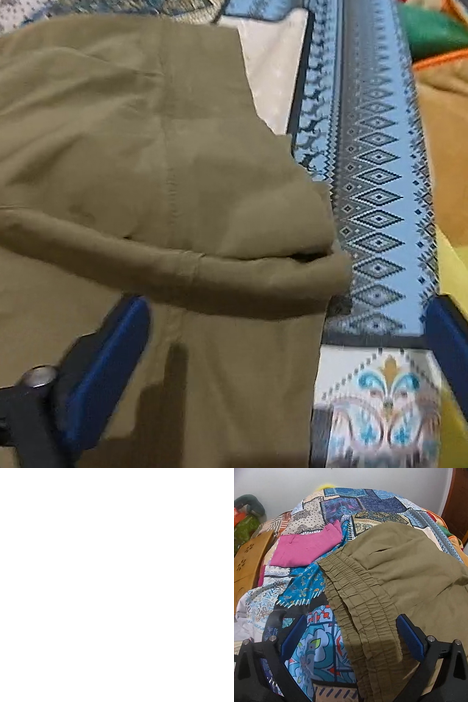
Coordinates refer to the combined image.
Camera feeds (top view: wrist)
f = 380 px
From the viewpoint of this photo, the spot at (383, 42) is 11 in away.
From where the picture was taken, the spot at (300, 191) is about 7 in away.
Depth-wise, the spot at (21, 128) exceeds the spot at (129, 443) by 2 in.
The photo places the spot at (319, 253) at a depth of 6 in.
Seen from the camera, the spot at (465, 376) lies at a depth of 3 in.
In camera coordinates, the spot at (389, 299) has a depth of 6 in.
